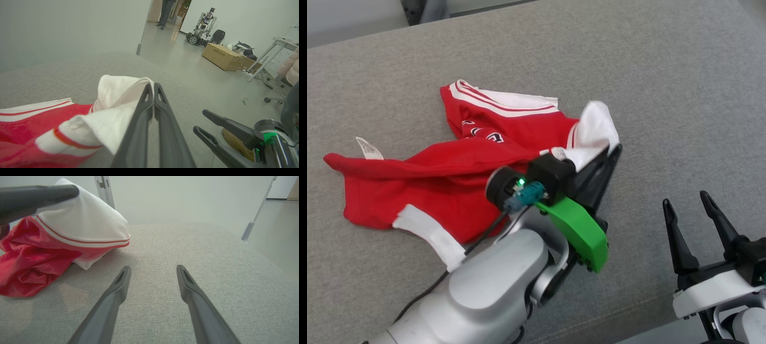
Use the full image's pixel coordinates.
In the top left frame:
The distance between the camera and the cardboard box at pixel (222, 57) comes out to 2.06 metres.
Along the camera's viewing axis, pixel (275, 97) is 1.82 metres out.
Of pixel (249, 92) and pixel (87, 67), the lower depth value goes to pixel (87, 67).
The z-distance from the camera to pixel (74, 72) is 0.31 metres.
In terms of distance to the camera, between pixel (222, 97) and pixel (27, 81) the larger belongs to pixel (222, 97).
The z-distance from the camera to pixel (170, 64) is 1.69 metres.
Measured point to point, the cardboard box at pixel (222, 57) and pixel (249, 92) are 0.75 metres apart.
